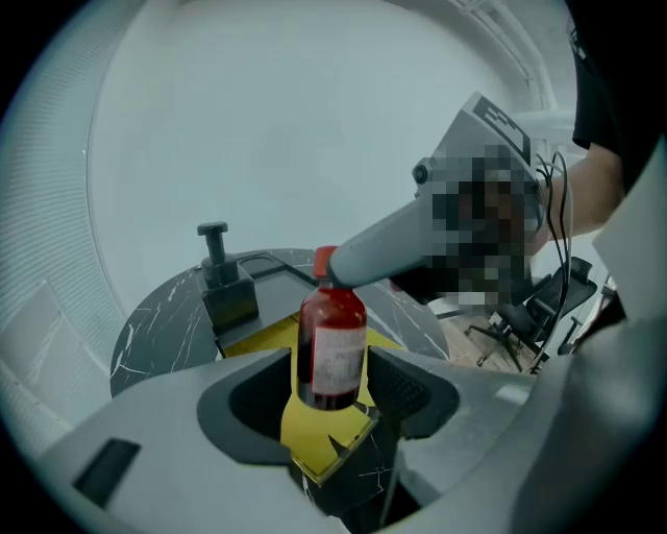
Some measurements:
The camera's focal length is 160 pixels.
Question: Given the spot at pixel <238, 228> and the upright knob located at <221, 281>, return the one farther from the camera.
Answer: the spot at pixel <238, 228>

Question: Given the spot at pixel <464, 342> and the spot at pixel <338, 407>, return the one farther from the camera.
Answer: the spot at pixel <464, 342>

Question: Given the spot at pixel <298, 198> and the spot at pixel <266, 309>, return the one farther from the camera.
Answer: the spot at pixel <298, 198>

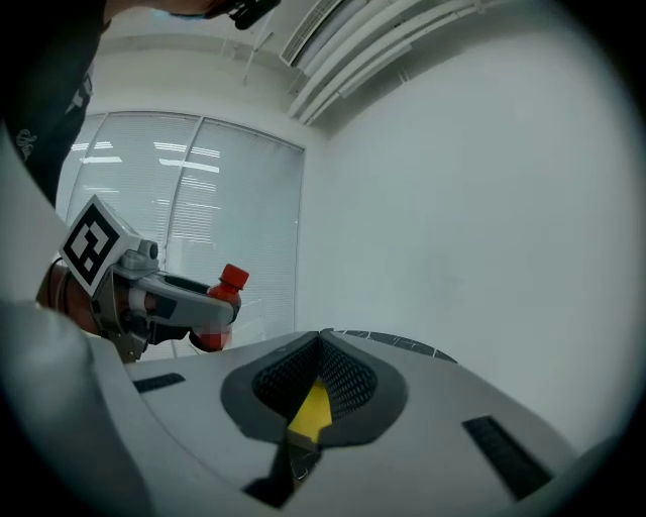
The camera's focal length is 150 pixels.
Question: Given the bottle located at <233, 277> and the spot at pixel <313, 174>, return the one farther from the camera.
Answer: the spot at pixel <313, 174>

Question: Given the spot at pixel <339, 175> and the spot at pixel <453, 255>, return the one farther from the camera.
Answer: the spot at pixel <339, 175>

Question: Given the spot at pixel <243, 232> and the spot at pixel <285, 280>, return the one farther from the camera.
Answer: the spot at pixel <285, 280>

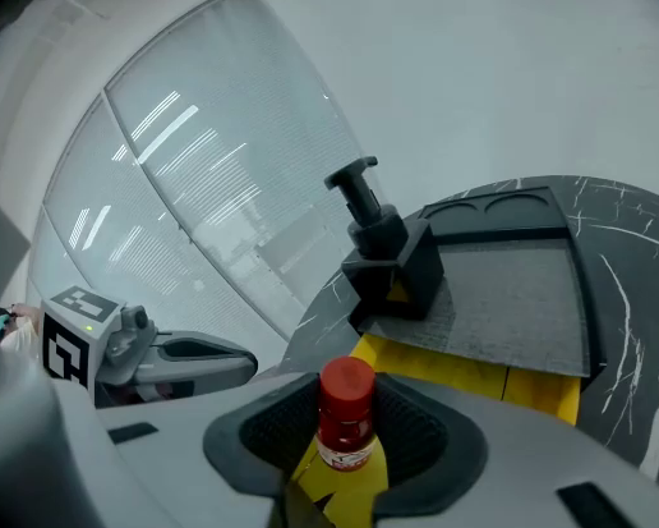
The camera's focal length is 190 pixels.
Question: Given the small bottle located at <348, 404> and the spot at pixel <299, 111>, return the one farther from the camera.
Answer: the spot at pixel <299, 111>

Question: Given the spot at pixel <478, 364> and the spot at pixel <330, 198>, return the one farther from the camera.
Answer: the spot at pixel <330, 198>

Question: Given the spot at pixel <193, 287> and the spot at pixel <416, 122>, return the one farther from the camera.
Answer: the spot at pixel <193, 287>

